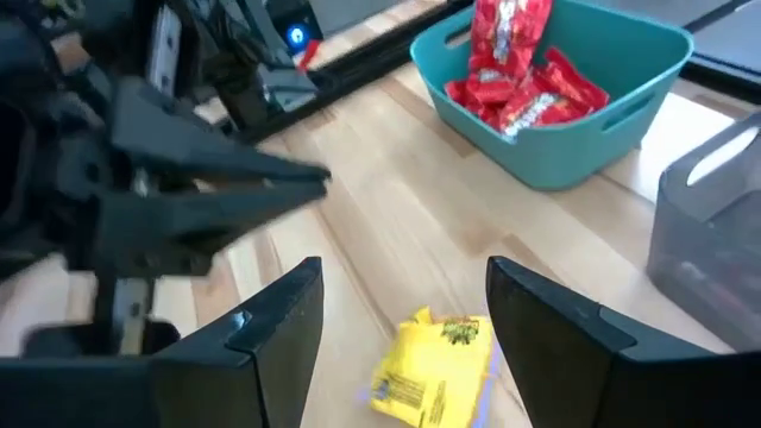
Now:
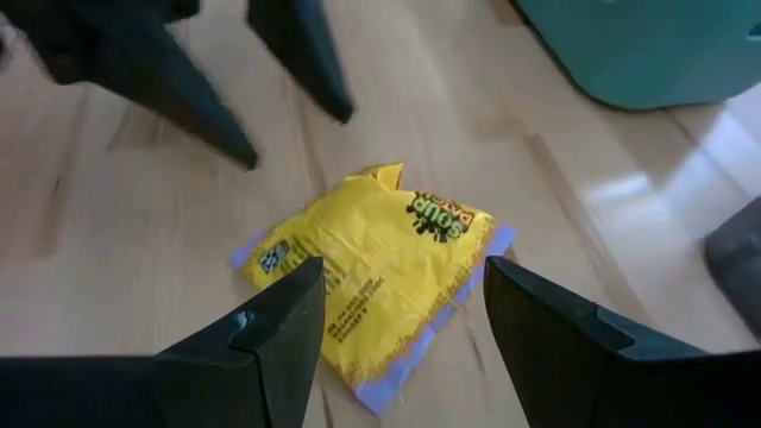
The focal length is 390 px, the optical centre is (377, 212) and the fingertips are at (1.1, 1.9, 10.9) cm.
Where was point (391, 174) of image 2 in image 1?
[425, 315]
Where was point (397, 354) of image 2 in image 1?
[472, 420]
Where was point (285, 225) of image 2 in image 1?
[380, 369]
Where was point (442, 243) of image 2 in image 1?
[468, 345]
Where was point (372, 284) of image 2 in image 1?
[441, 386]
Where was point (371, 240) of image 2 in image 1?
[430, 360]
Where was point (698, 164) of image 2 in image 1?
[632, 206]
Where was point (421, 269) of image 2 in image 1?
[463, 365]
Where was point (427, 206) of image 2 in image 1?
[452, 327]
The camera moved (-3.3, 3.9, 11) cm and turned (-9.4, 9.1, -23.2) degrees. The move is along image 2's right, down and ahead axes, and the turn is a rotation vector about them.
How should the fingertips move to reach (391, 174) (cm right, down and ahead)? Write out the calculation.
Match in image 1: (425, 315)
Lens distortion: small
With the camera's turn undone = (425, 315) rotated by (9.4, -9.1, 23.2) degrees = (333, 248)
Shift in y = 248 - 174 = 74 px
Pixels from centre = 248 - 212 = 36 px
Depth = (focal length × move down - pixels from centre × move ahead) / shift = (390 × 3.9 - 36 × 11) / 74 = (1521 - 396) / 74 = 1125 / 74 = 15.2 cm
Right of the camera = (x - centre x) × depth / focal length = (391 - 377) × 15.2 / 390 = 0.5 cm
Down from the camera = (y - centre y) × depth / focal length = (174 - 212) × 15.2 / 390 = -1.5 cm
Offset = (right, down, depth) - fingertips = (0.5, -1.5, 15.2) - (1.1, 1.9, 10.9) = (-0.6, -3.4, 4.3) cm
Between the fingers? no
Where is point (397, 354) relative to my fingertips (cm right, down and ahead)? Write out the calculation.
Match in image 1: (472, 420)
Lens distortion: small
With the camera's turn undone = (472, 420) rotated by (9.4, -9.1, 23.2) degrees = (336, 350)
Shift in x = 336 - 397 = -61 px
Pixels from centre = 336 - 377 = -41 px
Depth = (focal length × move right - pixels from centre × move ahead) / shift = (390 × (-3.3) - (-41) × 11) / (-61) = (-1287 - (-451)) / (-61) = -836 / (-61) = 13.7 cm
Right of the camera = (x - centre x) × depth / focal length = (397 - 377) × 13.7 / 390 = 0.7 cm
Down from the camera = (y - centre y) × depth / focal length = (354 - 212) × 13.7 / 390 = 5.0 cm
Offset = (right, down, depth) - fingertips = (0.7, 5.0, 13.7) - (1.1, 1.9, 10.9) = (-0.4, 3.1, 2.8) cm
Between the fingers? no
